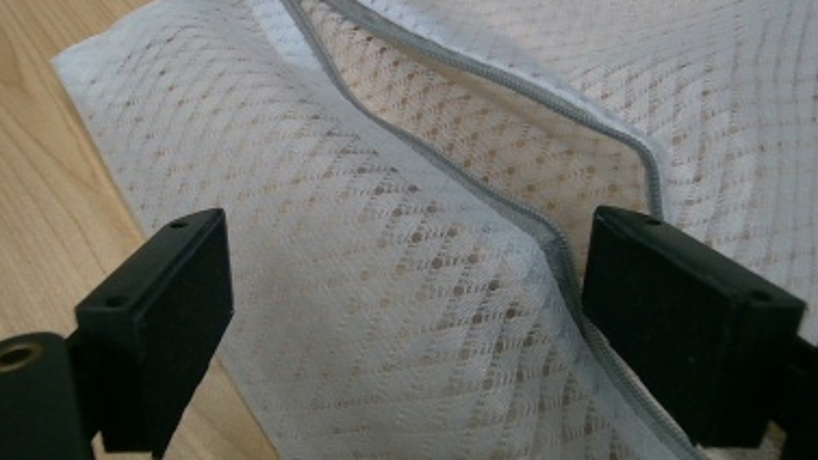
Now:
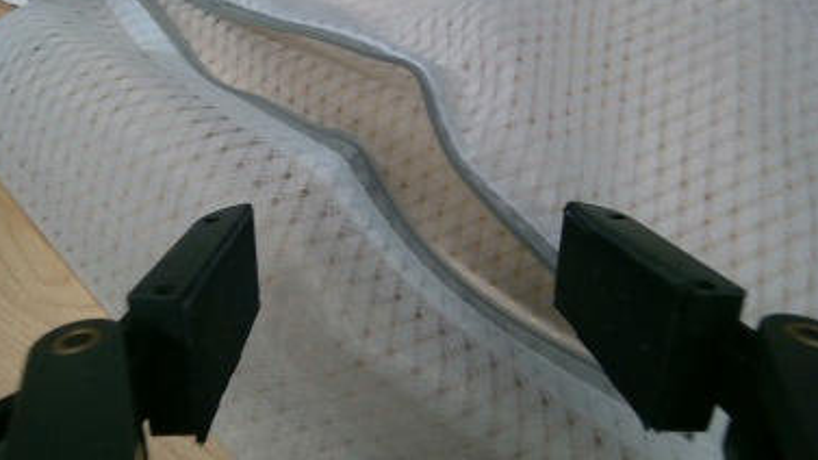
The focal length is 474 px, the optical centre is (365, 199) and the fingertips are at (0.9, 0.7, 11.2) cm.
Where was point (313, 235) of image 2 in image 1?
[480, 310]
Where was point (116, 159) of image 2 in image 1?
[248, 178]
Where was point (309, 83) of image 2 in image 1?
[477, 131]
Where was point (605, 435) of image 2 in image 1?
out of view
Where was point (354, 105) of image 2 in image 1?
[532, 167]
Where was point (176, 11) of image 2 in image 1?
[322, 20]
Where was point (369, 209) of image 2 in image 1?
[560, 306]
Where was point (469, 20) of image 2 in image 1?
[686, 84]
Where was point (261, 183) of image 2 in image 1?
[421, 237]
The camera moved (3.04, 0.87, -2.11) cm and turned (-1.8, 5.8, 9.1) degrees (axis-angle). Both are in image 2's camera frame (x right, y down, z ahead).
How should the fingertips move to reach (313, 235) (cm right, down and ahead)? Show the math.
In image 1: (480, 310)
Lens distortion: small
Corrected for the turn = (480, 310) rotated by (1.8, -5.8, -9.1) degrees = (444, 277)
Parallax in x = 444 - 313 = 131 px
Pixels from centre = 444 - 365 = 79 px
Depth = (focal length · move right - pixels from centre · move ahead) / parallax = (474 · 3.04 - 79 · (-2.11)) / 131 = (1440.96 - (-166.69)) / 131 = 1607.65 / 131 = 12.3 cm
Right of the camera = (x - centre x) · depth / focal length = (313 - 365) · 12.3 / 474 = -1.3 cm
Down from the camera = (y - centre y) · depth / focal length = (235 - 199) · 12.3 / 474 = 0.9 cm
Offset = (right, down, depth) - fingertips = (-1.3, 0.9, 12.3) - (0.9, 0.7, 11.2) = (-2.2, 0.2, 1.1) cm
If I closed now, would that point be between the fingertips? maybe
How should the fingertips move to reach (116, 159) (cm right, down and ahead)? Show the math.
In image 1: (248, 178)
Lens distortion: small
Corrected for the turn = (248, 178) rotated by (1.8, -5.8, -9.1) degrees = (192, 186)
Parallax in x = 192 - 116 = 76 px
Pixels from centre = 192 - 365 = -173 px
Depth = (focal length · move right - pixels from centre · move ahead) / parallax = (474 · 3.04 - (-173) · (-2.11)) / 76 = (1440.96 - 365.03) / 76 = 1075.93 / 76 = 14.2 cm
Right of the camera = (x - centre x) · depth / focal length = (116 - 365) · 14.2 / 474 = -7.5 cm
Down from the camera = (y - centre y) · depth / focal length = (159 - 199) · 14.2 / 474 = -1.2 cm
Offset = (right, down, depth) - fingertips = (-7.5, -1.2, 14.2) - (0.9, 0.7, 11.2) = (-8.4, -1.9, 3.0) cm
If I closed now, would that point be between the fingertips? no
